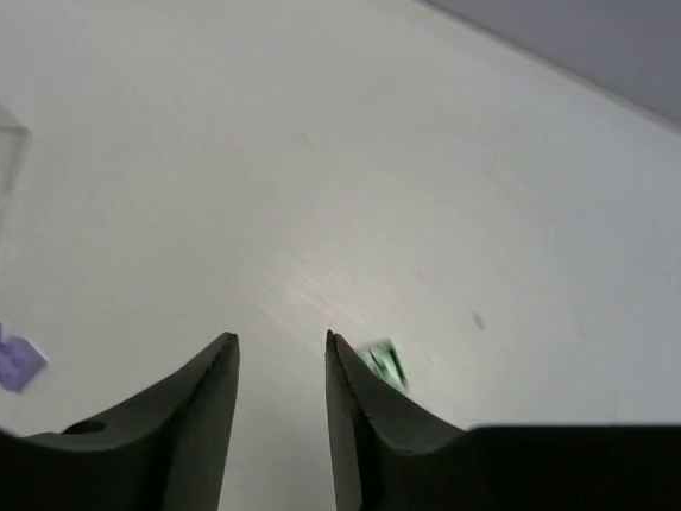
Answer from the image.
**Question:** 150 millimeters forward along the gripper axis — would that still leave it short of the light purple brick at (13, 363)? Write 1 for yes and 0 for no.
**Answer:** 0

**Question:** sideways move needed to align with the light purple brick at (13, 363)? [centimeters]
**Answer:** Left 23.2 centimeters

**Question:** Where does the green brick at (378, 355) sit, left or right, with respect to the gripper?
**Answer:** Right

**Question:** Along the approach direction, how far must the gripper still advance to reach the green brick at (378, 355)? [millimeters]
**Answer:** ~106 millimeters

